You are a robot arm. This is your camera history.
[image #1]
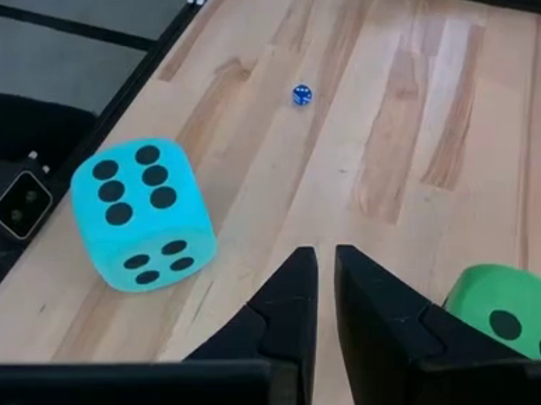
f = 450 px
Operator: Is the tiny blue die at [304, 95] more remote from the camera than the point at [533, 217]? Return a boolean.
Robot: true
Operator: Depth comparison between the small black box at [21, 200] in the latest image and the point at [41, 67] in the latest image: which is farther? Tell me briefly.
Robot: Looks like the point at [41, 67] in the latest image.
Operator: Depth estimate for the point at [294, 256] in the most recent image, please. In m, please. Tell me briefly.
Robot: About 0.099 metres from the camera.
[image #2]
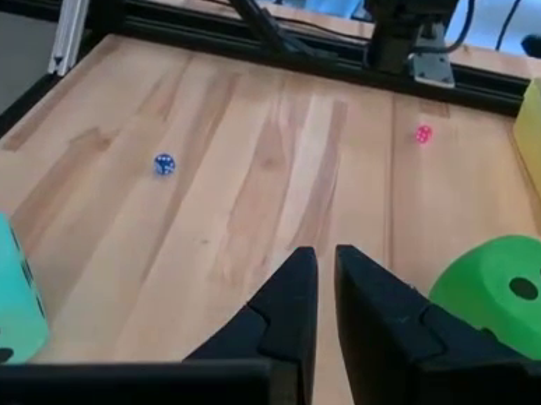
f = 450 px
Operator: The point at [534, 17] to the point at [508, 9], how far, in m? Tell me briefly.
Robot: ~0.178 metres
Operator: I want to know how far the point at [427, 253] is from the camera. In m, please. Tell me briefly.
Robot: Roughly 0.390 metres.
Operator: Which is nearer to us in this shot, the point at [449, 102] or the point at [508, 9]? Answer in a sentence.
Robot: That's the point at [449, 102].
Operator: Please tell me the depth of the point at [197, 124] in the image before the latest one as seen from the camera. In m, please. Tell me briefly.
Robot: 0.432 metres from the camera.
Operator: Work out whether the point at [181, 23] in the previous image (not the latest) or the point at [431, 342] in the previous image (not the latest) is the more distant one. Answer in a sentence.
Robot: The point at [181, 23] in the previous image (not the latest) is deeper.
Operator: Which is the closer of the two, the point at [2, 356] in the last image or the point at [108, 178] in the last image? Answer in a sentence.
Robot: It's the point at [2, 356] in the last image.
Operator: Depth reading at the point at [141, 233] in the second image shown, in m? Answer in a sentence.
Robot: The point at [141, 233] in the second image shown sits about 0.374 metres away.
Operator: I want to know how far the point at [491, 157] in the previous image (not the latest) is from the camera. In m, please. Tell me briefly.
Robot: 0.398 metres from the camera.
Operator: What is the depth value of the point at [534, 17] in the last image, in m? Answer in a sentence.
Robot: The camera is 2.896 metres from the point at [534, 17] in the last image.
